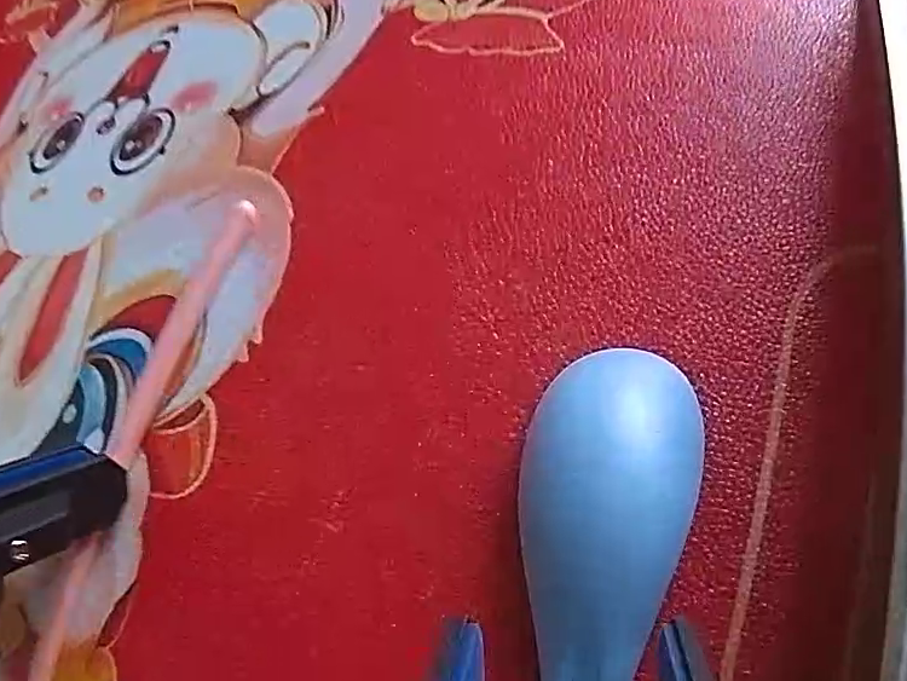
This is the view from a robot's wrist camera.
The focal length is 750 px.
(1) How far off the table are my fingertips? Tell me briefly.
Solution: The tips are 1.9 centimeters up.
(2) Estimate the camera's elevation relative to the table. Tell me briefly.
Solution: The camera is at 15.3 centimeters.
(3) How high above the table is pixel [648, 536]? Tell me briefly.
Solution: It's 1.7 centimeters up.
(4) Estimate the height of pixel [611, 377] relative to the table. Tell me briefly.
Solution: It's 1.6 centimeters up.
